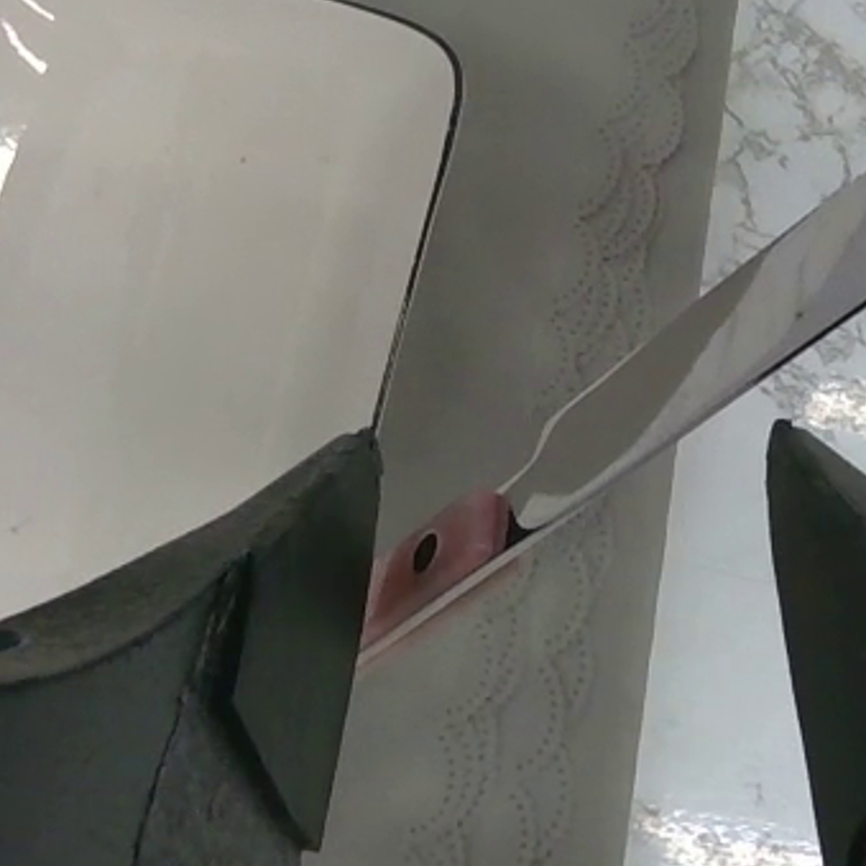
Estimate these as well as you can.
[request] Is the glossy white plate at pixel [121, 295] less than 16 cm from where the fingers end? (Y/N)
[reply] N
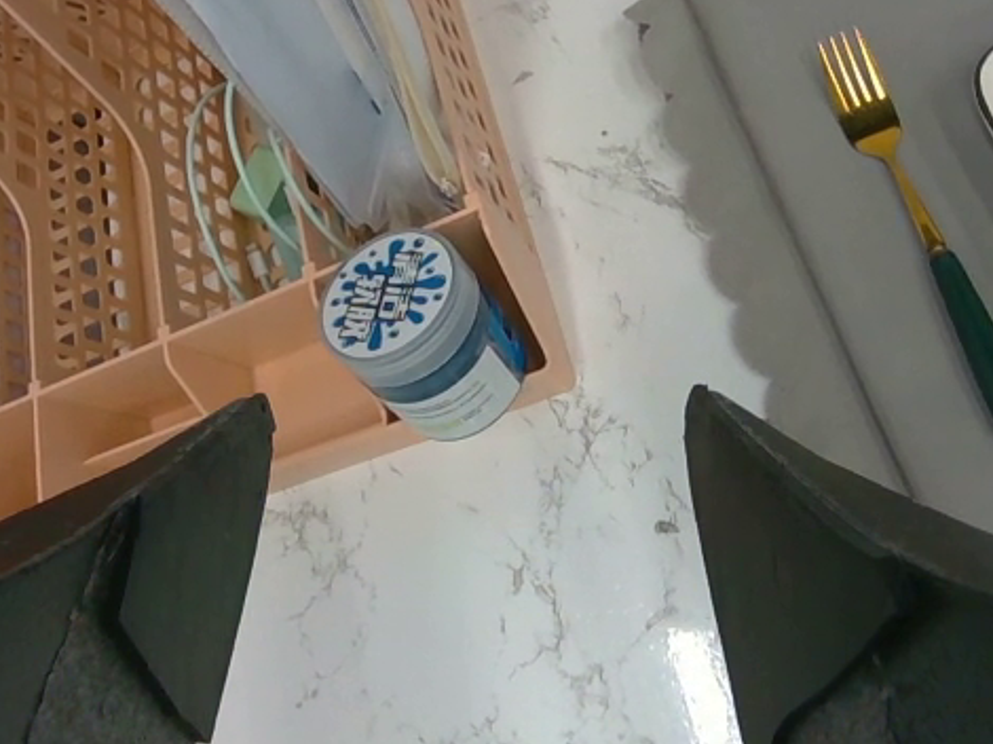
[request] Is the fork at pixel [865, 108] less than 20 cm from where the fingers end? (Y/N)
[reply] N
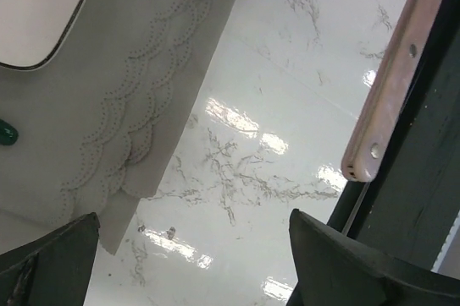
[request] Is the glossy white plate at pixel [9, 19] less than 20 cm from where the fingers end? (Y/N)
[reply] Y
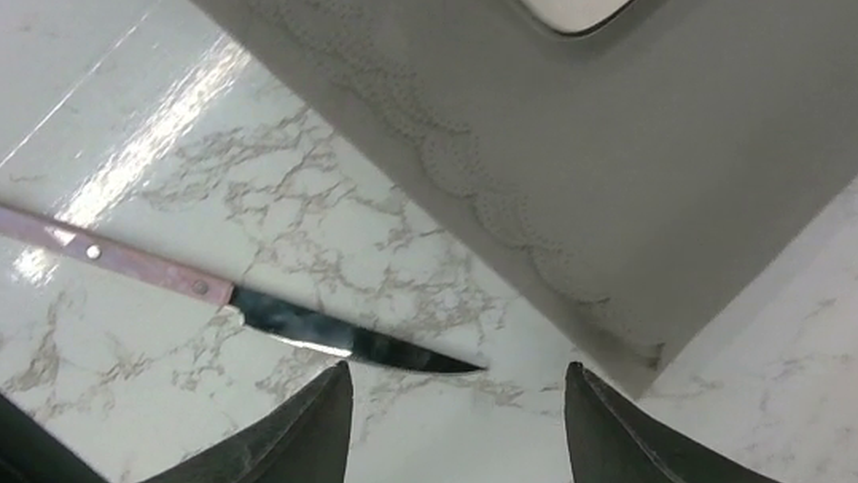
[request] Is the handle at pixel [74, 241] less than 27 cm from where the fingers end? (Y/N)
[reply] Y
